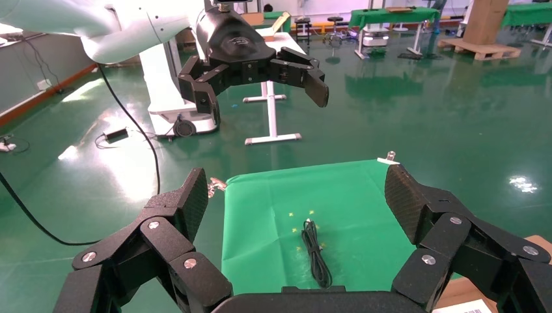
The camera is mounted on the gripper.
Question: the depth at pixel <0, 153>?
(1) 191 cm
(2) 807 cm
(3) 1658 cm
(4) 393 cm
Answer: (1) 191 cm

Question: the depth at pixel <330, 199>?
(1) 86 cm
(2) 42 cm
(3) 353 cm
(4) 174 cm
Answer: (1) 86 cm

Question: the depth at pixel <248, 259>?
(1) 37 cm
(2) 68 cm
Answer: (2) 68 cm

